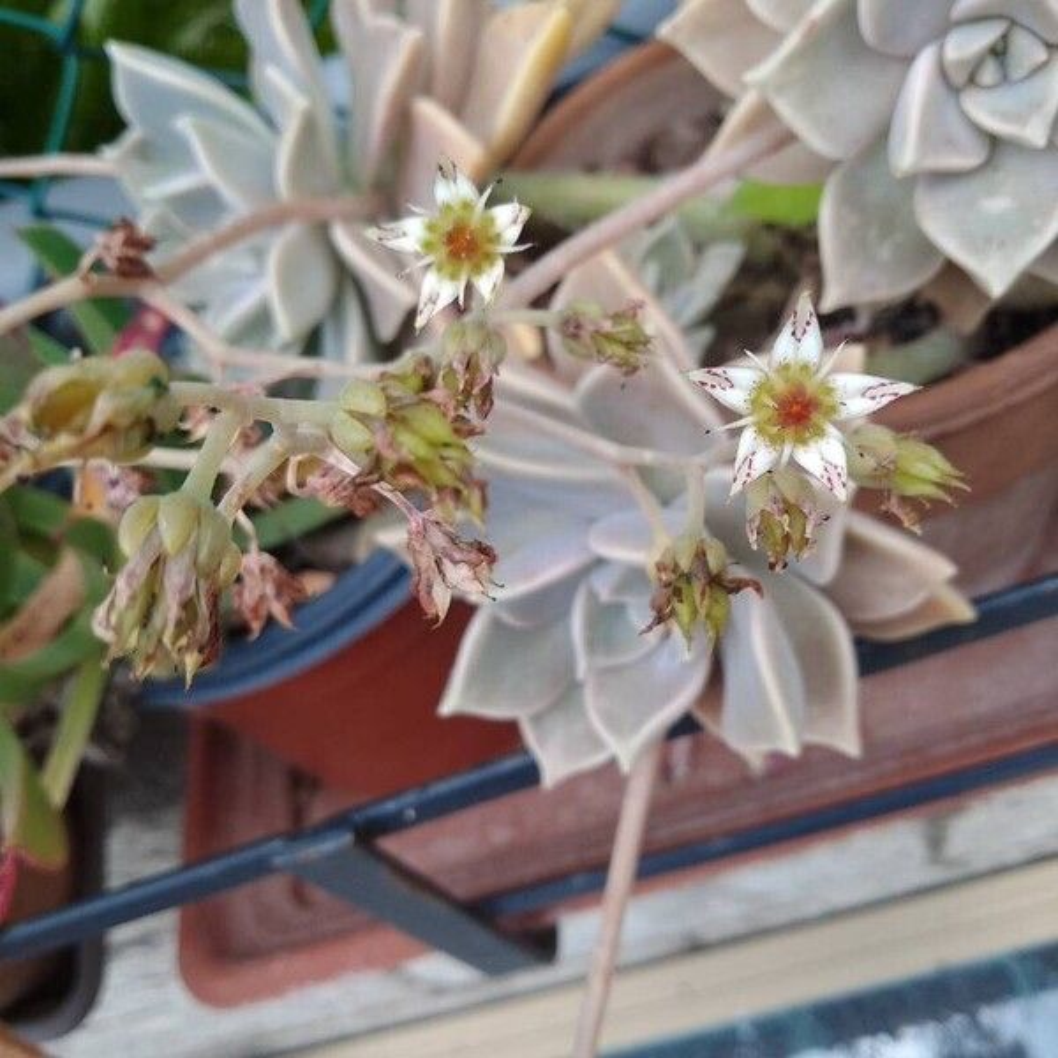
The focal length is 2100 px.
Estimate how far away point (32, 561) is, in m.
0.450
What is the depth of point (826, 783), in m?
0.464
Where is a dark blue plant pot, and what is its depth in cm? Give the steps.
Location: (302, 640)
Edges: (147, 704), (408, 577)
Size in pixels = sqrt((408 - 147)^2 + (704 - 577)^2) = 290 px
Real size: about 6.1 cm
Depth = focal length * real size / size in pixels = 2100 * 6.1 / 290 = 44.2 cm
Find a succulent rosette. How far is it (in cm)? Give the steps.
Location: (610, 558)
Edges: (478, 447), (854, 695)
Size in pixels = sqrt((854 - 478)^2 + (695 - 447)^2) = 450 px
Real size: about 8.7 cm
Depth = focal length * real size / size in pixels = 2100 * 8.7 / 450 = 40.6 cm
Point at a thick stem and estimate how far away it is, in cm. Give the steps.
Location: (616, 898)
Edges: (581, 1057), (655, 743)
Size in pixels = sqrt((655 - 581)^2 + (1057 - 743)^2) = 323 px
Real size: about 5.9 cm
Depth = focal length * real size / size in pixels = 2100 * 5.9 / 323 = 38.4 cm
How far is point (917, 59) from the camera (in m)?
0.387
